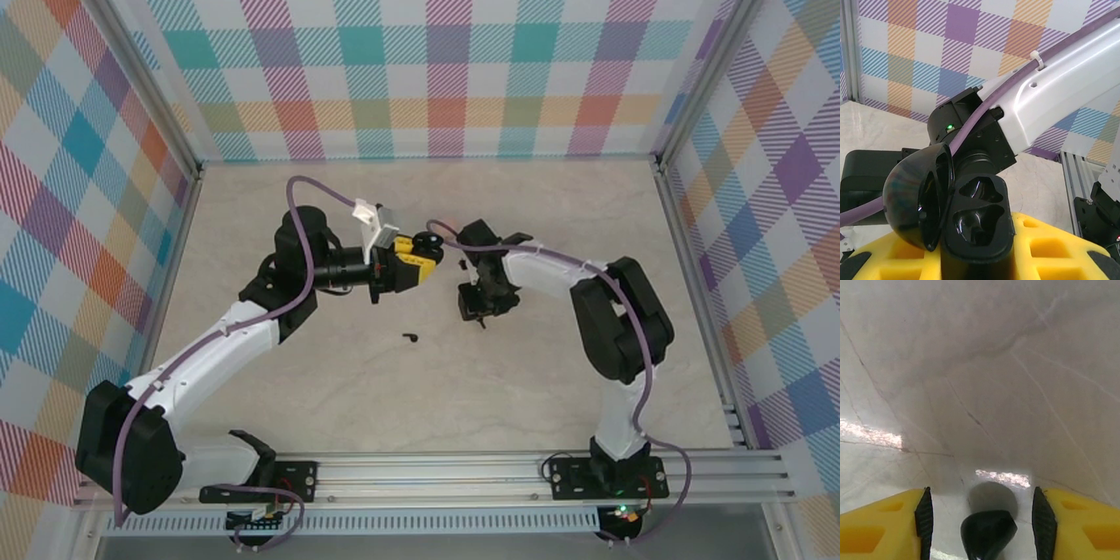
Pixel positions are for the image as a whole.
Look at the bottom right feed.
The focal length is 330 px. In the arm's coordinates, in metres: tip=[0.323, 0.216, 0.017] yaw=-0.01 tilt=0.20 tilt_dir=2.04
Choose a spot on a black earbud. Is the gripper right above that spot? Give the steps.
Black earbud: pixel (989, 542)
Where the gripper would land: (983, 492)
Error right in the picture ~ 0.002 m
Error up in the picture ~ -0.011 m
Picture right, in the arm's axes = (cos(yaw), sin(yaw)) = (cos(-0.01), sin(-0.01)) = (1.000, -0.010)
Picture up, in the arm's axes = (-sin(yaw), cos(yaw)) = (0.010, 1.000)
Move = error right * picture right + error up * picture up = 0.002 * (1.000, -0.010) + (-0.011) * (0.010, 1.000) = (0.002, -0.011) m
Goal = tip + move = (0.323, 0.216) + (0.002, -0.011) = (0.325, 0.205) m
Length of the move = sqrt(0.002**2 + (-0.011)**2) = 0.011 m
Lined up (within 0.02 m)? 0.011 < 0.02, so yes
